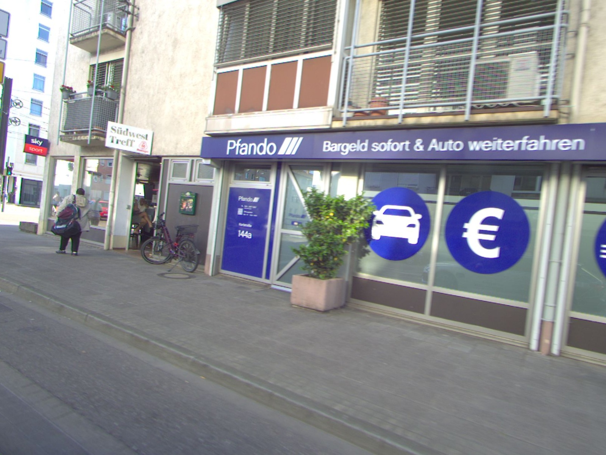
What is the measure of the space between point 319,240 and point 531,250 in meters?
3.11

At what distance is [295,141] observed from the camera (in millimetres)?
6824

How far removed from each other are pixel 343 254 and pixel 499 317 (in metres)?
2.47

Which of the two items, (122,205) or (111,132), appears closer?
(111,132)

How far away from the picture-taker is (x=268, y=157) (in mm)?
7138

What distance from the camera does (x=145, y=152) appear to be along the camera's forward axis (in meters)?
9.95

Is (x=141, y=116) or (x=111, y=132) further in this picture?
(x=141, y=116)

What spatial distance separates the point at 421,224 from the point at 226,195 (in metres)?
4.46

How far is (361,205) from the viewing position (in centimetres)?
606

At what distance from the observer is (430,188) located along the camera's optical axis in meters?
8.91

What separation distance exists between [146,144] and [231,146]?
3.46m

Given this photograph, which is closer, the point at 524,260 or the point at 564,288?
the point at 564,288

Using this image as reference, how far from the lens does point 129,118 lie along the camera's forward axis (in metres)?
10.7

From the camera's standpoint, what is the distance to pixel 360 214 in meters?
6.17

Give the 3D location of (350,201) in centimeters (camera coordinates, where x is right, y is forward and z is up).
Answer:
(79, 619, 41)

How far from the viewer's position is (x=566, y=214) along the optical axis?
4.71m

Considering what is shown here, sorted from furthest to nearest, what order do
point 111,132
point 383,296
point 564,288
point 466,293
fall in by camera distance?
point 111,132 > point 383,296 > point 466,293 > point 564,288

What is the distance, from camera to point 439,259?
5771mm

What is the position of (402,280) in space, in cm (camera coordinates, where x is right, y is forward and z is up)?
(167, 615, -86)

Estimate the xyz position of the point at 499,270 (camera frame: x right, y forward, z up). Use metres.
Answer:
(2.86, 5.26, -0.60)

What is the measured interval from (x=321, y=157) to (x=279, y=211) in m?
1.63

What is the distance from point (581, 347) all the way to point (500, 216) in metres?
1.95

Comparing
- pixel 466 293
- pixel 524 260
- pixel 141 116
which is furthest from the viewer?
pixel 141 116
